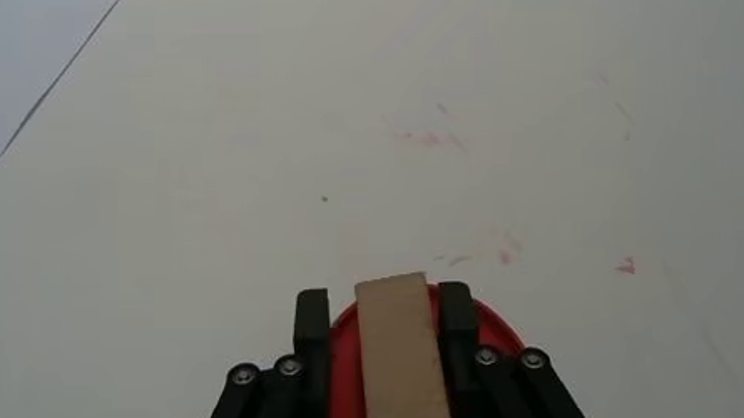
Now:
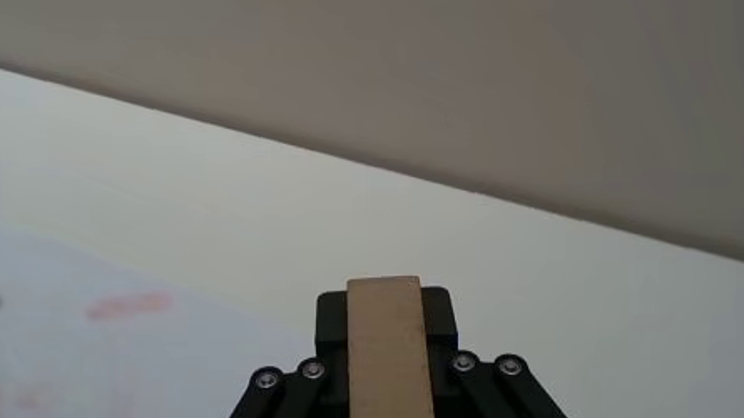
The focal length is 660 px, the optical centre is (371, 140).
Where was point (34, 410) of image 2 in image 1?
out of view
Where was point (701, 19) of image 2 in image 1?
out of view
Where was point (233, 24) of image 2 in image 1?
out of view
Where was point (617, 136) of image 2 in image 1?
out of view
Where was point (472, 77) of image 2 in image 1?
out of view
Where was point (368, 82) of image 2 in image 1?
out of view
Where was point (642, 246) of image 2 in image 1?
out of view
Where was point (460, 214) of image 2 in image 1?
out of view
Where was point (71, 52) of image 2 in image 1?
out of view
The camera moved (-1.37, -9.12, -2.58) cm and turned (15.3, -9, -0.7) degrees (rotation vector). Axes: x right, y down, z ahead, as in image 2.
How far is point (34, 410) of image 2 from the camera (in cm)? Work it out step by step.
Match in image 1: out of view, so can't triangulate
Depth ~ 29.4 cm
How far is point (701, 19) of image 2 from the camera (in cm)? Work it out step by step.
Match in image 1: out of view, so can't triangulate
Depth ~ 34.6 cm
